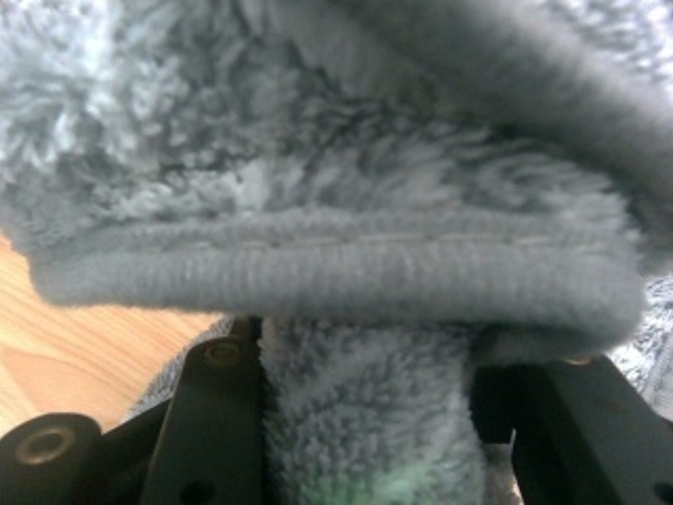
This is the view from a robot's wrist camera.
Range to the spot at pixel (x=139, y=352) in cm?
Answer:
Its depth is about 19.1 centimetres.
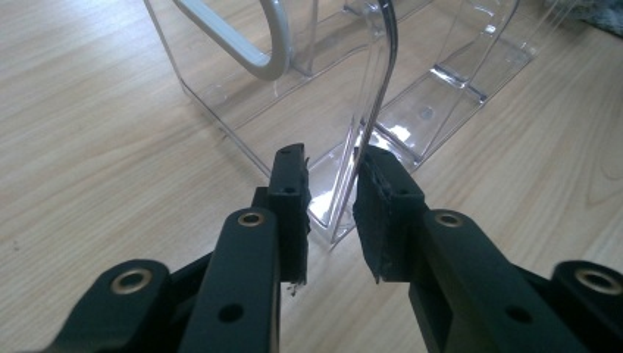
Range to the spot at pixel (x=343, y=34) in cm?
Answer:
Its depth is about 26.2 centimetres.
